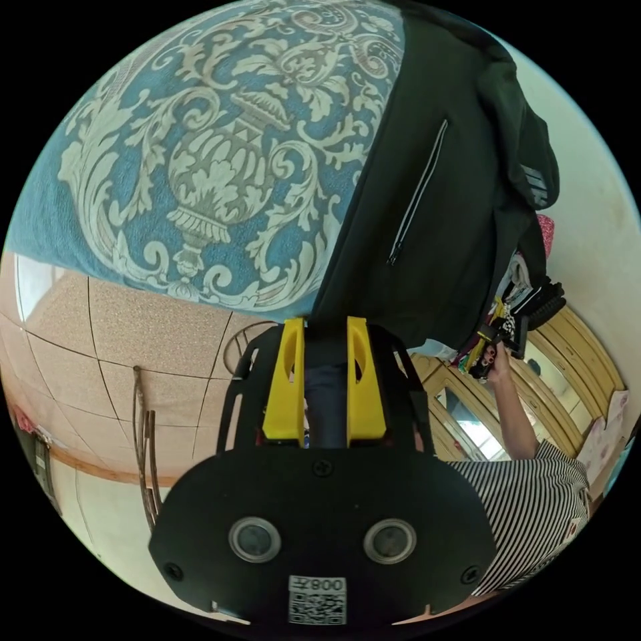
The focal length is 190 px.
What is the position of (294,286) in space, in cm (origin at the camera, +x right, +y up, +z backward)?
(-2.7, 3.9, -17.7)

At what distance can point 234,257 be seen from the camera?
13.4 cm

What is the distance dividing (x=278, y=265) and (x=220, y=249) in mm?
51

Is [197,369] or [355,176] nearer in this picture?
[355,176]

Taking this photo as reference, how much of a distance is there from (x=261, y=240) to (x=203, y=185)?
6.4cm

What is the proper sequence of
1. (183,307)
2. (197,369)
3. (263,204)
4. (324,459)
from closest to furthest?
(324,459) < (263,204) < (183,307) < (197,369)

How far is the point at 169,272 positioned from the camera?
0.374 ft

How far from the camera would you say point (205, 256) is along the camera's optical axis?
12.2cm

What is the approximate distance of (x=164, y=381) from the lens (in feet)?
2.97

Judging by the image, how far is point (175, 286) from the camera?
5.03 inches

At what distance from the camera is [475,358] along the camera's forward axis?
757 millimetres

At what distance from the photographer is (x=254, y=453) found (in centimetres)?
4.9

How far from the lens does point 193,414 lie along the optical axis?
1217 millimetres

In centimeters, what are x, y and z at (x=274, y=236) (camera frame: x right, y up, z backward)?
(-4.0, 7.4, -14.0)

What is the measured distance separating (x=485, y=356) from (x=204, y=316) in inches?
54.45

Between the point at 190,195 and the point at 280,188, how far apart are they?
6.8 centimetres

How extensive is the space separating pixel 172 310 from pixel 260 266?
836mm

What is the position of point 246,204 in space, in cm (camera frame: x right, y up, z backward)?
(-5.8, 9.1, -11.5)

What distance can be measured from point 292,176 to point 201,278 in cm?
10.9

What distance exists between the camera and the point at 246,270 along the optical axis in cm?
14.6

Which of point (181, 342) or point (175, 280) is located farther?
point (181, 342)

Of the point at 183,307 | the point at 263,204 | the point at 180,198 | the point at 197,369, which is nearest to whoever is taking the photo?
the point at 180,198
